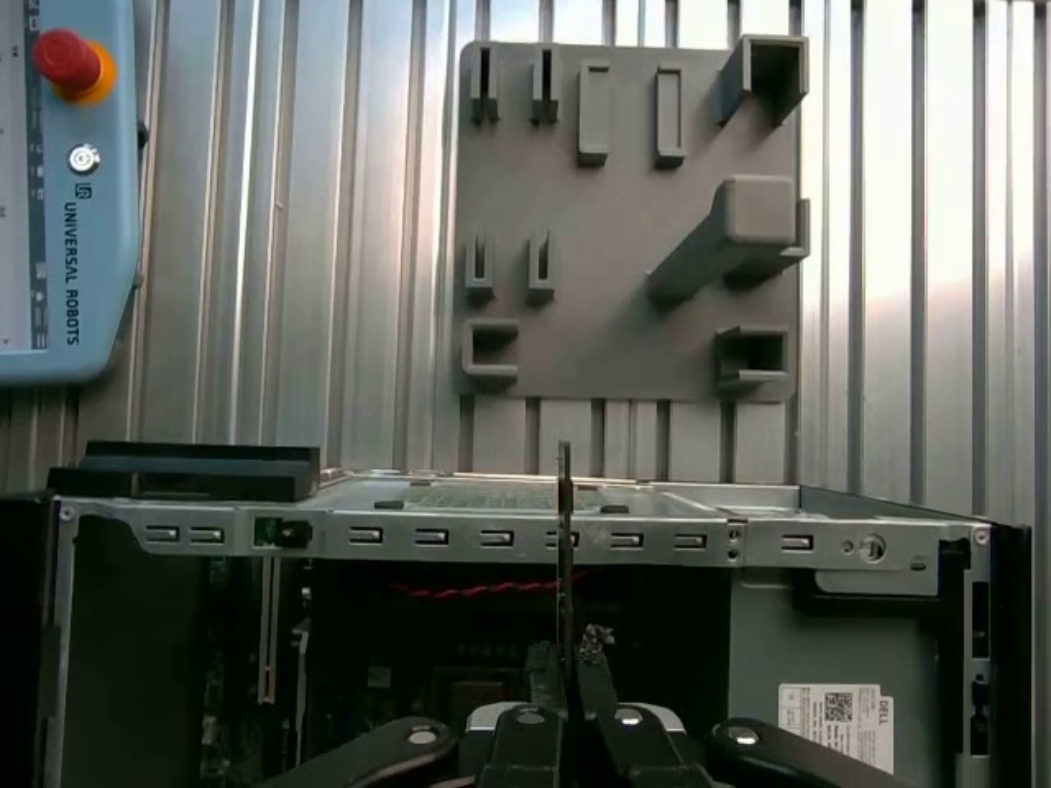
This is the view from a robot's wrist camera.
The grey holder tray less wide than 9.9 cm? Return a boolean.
false
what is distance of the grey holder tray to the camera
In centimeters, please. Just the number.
39.0
